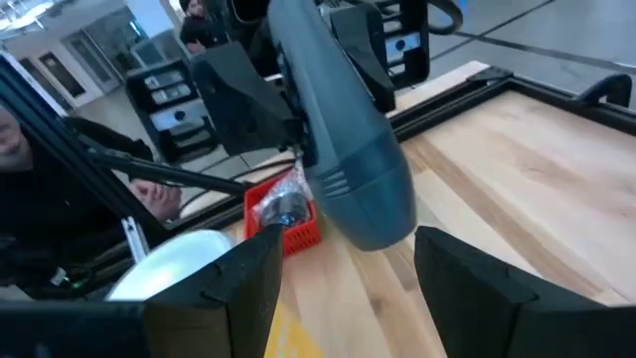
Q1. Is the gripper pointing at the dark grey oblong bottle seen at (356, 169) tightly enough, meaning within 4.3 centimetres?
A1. Yes.

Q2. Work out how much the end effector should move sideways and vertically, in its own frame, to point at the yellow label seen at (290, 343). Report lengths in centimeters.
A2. Move the gripper 3.1 centimetres to the left and 14.3 centimetres down.

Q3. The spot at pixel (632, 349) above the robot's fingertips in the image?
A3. No.

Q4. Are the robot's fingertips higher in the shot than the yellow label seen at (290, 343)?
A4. Yes.

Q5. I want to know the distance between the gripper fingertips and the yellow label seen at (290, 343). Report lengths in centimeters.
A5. Roughly 16.9 centimetres.

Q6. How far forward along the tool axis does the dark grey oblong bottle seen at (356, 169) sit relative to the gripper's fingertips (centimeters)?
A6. About 1.6 centimetres along the axis.

